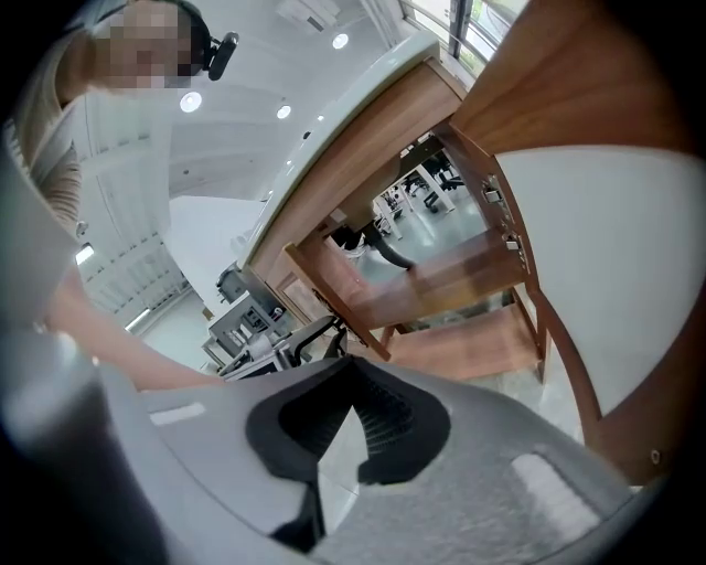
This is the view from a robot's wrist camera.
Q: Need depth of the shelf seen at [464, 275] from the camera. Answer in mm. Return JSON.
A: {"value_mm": 308}
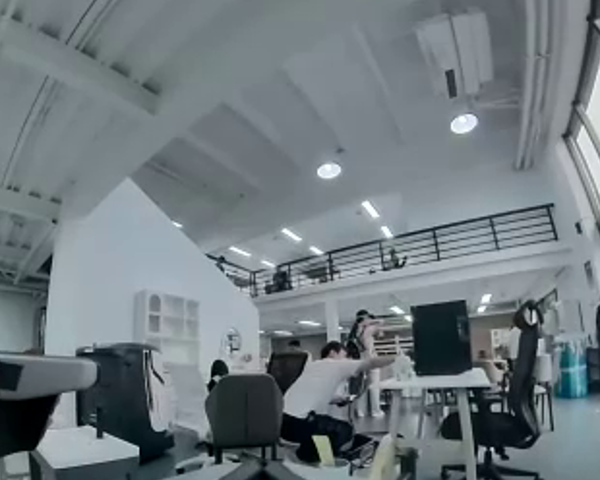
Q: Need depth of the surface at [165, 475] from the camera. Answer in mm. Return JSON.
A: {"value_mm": 1523}
